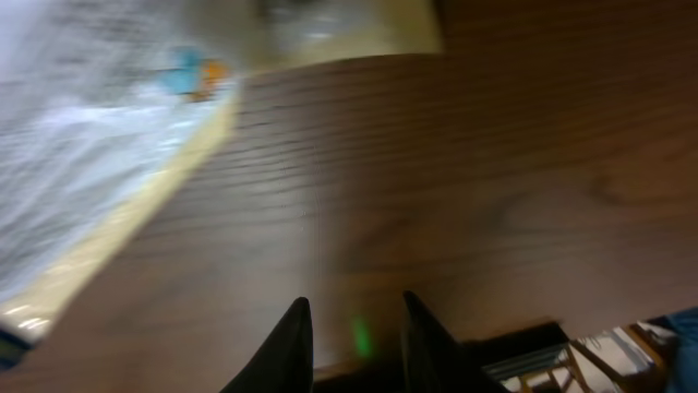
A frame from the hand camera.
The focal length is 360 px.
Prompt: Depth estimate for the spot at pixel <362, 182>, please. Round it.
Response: ~7 in

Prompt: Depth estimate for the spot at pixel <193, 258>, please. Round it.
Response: ~7 in

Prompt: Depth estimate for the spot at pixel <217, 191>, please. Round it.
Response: ~6 in

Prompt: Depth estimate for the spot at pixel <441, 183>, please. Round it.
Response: ~8 in

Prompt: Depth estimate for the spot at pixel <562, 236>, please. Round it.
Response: ~10 in

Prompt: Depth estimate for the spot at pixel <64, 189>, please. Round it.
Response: ~6 in

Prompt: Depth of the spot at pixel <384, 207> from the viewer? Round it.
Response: ~8 in

